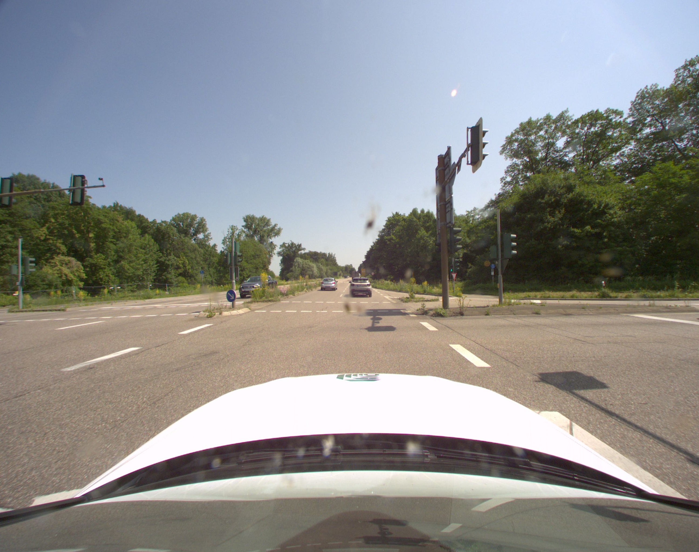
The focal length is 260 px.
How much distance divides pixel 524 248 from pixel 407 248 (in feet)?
72.4

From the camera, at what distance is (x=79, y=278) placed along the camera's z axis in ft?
159

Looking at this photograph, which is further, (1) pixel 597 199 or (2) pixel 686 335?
(1) pixel 597 199

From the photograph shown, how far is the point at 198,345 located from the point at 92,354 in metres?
2.00

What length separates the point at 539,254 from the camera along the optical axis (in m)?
24.3

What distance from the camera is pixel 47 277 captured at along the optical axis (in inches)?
1437

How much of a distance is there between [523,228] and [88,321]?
31.7 metres

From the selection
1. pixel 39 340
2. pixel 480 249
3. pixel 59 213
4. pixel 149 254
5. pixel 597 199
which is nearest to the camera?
pixel 39 340

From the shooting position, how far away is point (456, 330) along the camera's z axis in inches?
295

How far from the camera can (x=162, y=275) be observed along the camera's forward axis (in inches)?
2811

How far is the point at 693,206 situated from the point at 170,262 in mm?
93677

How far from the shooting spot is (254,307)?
13.7 meters

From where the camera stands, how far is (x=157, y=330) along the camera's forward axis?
27.4ft

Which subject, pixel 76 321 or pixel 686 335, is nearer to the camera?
pixel 686 335

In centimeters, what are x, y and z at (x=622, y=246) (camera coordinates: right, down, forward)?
(2163, -226, 2115)

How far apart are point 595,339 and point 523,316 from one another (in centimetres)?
378

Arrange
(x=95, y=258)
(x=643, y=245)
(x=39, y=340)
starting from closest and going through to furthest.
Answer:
(x=39, y=340), (x=643, y=245), (x=95, y=258)

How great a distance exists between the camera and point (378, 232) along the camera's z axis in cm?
5717

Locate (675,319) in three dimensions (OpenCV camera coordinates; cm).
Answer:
(1032, 144, 839)

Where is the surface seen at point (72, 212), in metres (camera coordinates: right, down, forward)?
(-48.48, -10.55, 44.99)

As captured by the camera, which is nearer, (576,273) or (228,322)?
(228,322)

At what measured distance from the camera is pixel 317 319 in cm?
968

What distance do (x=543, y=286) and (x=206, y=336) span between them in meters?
25.8
